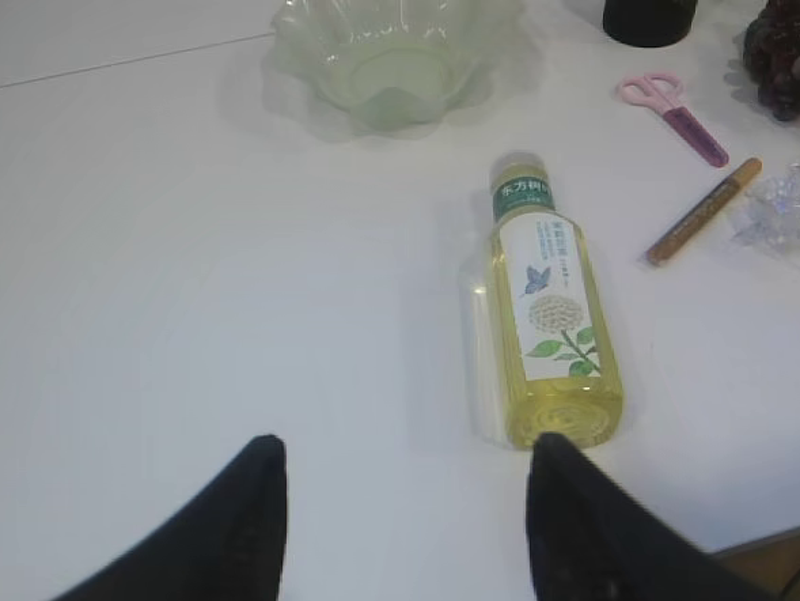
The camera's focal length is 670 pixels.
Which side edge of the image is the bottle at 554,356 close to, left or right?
Right
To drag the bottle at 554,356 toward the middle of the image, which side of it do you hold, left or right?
Left
